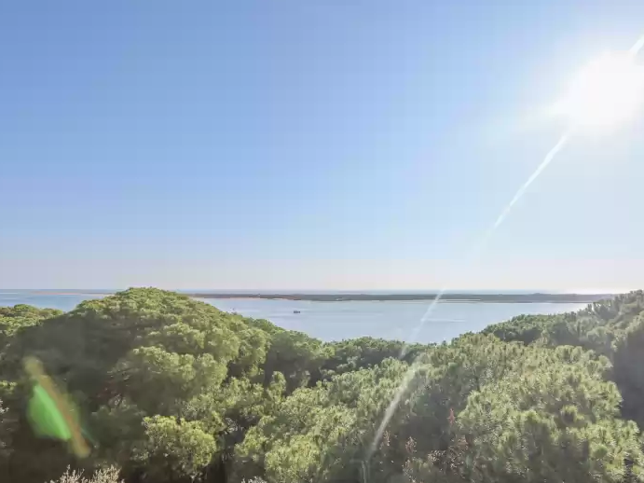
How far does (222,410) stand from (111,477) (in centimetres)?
505

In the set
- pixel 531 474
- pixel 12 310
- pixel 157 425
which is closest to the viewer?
pixel 531 474

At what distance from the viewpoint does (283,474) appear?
27.0 feet

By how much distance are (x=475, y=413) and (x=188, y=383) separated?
29.8 ft

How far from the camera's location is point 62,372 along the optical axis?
1458cm

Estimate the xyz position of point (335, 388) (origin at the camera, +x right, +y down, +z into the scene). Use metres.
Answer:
(0.36, 4.05, 12.65)

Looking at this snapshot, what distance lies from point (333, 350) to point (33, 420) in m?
11.8

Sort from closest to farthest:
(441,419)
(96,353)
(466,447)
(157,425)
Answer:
(466,447), (441,419), (157,425), (96,353)

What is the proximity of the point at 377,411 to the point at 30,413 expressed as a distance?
395 inches

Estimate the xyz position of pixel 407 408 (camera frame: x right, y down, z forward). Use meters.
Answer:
(1.62, 3.16, 8.61)

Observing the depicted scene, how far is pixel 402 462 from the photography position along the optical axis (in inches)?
312

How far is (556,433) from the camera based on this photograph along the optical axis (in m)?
5.68

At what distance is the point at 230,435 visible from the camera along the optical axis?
44.6 feet

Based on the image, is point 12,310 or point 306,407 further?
point 12,310

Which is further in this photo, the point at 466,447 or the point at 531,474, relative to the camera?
the point at 466,447

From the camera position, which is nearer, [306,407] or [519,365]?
[519,365]

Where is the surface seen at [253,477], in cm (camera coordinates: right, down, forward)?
(-147, 511, 996)

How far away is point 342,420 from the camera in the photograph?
31.3 ft

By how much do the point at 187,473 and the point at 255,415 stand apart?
275cm

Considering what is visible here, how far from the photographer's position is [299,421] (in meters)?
11.5

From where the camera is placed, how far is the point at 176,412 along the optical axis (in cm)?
1298

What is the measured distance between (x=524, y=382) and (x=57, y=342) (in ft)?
48.3

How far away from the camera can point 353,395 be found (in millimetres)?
11768
